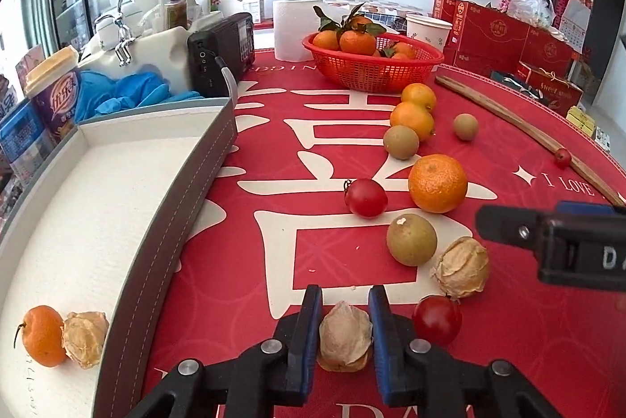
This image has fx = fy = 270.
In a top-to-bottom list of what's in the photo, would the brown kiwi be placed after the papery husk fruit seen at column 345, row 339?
no
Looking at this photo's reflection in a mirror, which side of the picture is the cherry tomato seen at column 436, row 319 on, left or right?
left
